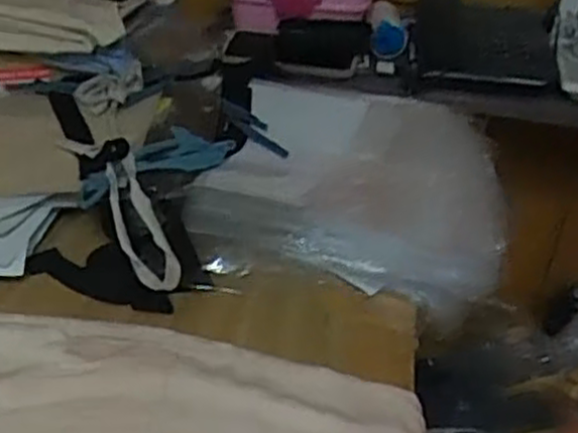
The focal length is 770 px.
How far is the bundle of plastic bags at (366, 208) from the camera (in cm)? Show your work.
Endpoints: (191, 183), (502, 254)
Real span ≈ 31.1 cm
Apparent span = √((502 - 191)² + (254 - 183)²) = 319 px
Distance = focal length × real span / apparent span = 770 × 31.1 / 319 = 75.1 cm
